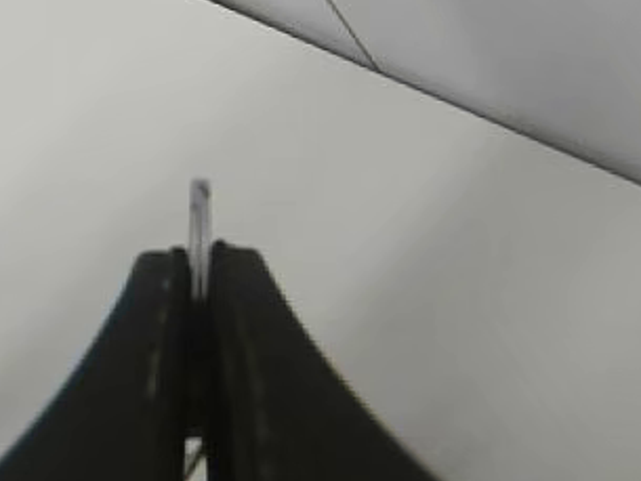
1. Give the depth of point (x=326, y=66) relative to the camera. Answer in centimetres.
48 cm
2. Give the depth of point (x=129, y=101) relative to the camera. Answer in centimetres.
56 cm
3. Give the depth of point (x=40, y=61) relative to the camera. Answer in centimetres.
64 cm
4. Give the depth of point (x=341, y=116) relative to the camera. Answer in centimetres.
46 cm
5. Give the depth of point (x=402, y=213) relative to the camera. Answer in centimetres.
41 cm
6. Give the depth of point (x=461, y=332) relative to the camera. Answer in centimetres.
37 cm
